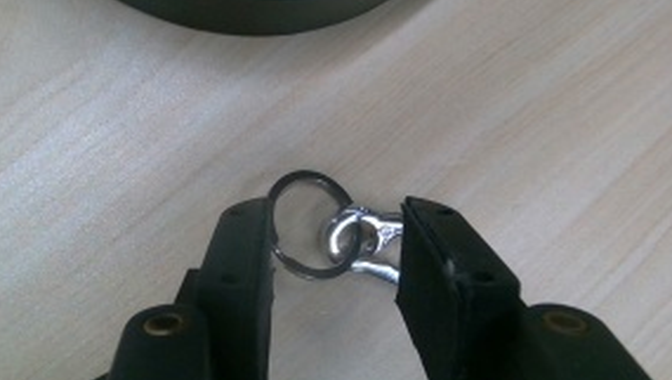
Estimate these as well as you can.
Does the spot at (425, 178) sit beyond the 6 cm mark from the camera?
yep
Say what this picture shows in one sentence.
A black two-fingered gripper is positioned around a dark metal ring linked to a shiny silver metal piece on a light wood-grain surface.
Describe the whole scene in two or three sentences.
Two black gripper fingers reach in from the bottom of the view, on either side of a dark ring joined to a shiny silver metal piece. They are over a pale surface with diagonal wood grain. Part of a dark, rounded object is visible at the top edge.
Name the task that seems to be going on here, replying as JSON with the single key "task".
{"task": "picking up a metal ring with a clasp attached"}
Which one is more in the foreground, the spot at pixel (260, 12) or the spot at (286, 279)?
the spot at pixel (260, 12)
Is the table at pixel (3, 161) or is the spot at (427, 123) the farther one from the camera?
the spot at (427, 123)
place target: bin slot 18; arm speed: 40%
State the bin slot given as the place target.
The place target is bin slot 18.
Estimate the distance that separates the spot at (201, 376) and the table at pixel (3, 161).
9.4 cm
